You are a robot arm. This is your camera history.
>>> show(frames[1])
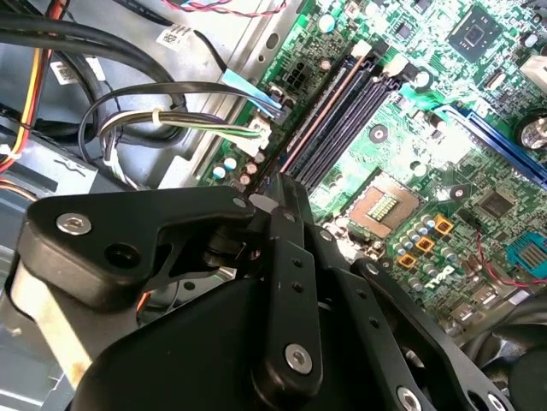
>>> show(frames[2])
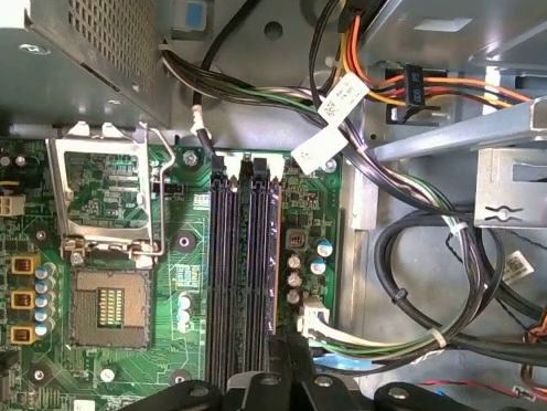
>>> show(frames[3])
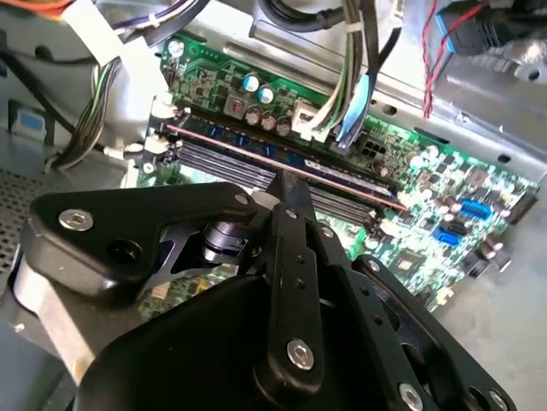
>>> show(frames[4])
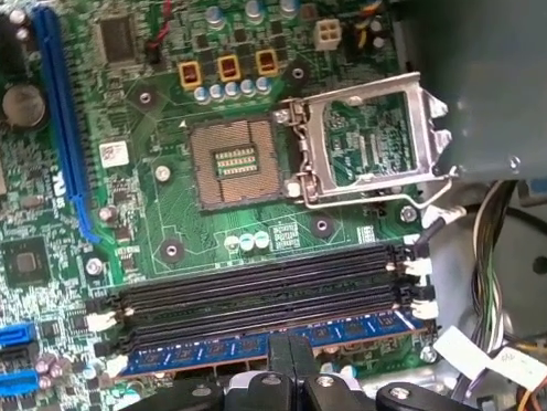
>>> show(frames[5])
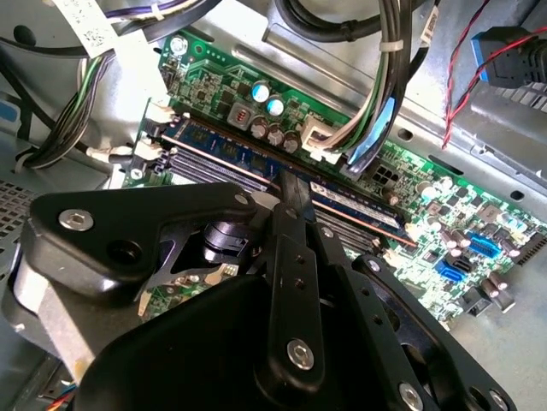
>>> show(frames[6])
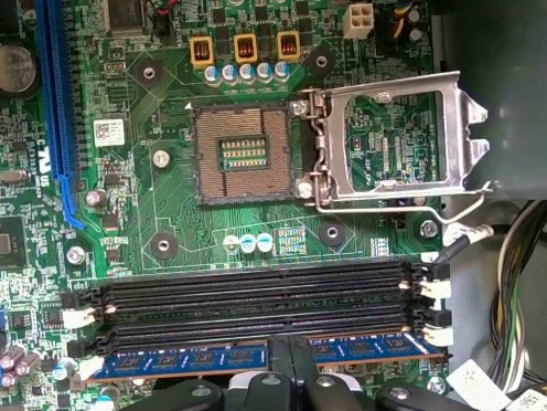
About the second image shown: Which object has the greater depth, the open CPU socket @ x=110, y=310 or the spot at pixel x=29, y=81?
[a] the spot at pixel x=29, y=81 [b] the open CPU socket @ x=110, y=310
[b] the open CPU socket @ x=110, y=310
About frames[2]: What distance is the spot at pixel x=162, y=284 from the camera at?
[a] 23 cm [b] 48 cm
[a] 23 cm
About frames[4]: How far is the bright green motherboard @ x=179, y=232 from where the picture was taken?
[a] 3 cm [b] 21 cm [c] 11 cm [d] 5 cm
[b] 21 cm
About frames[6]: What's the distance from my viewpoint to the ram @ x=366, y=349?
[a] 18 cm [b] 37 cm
[a] 18 cm
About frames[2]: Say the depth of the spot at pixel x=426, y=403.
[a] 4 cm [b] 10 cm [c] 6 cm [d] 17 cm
[b] 10 cm
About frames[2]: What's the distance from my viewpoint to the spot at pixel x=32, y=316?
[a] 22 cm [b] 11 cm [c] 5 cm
[a] 22 cm
